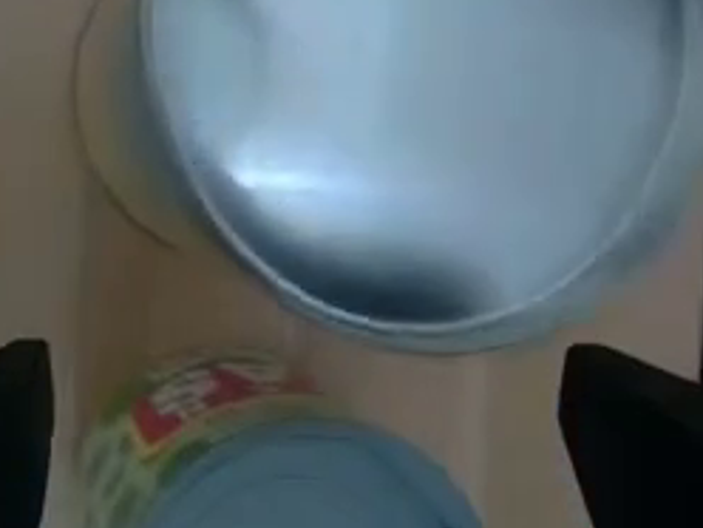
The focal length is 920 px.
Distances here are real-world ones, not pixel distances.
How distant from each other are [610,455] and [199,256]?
105mm

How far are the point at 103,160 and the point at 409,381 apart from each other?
8.2 cm

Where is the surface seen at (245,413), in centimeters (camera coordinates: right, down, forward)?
(-1.7, 2.3, 14.3)

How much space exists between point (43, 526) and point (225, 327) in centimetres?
5.4

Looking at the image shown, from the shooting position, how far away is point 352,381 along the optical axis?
201 mm

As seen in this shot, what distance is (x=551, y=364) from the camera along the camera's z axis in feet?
0.717

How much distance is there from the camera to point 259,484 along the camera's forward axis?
0.437 ft

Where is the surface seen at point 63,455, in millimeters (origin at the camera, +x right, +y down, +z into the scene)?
(-57, 38, 178)

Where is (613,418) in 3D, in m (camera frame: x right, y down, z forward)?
(0.026, 0.016, 0.099)

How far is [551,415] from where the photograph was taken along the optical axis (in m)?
0.220

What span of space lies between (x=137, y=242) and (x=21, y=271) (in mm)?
23

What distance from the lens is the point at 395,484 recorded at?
0.461 feet

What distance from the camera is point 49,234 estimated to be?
0.173 m

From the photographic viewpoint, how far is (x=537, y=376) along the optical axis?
217 millimetres

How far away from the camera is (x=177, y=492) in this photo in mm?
130

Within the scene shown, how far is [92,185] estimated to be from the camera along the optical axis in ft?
0.573
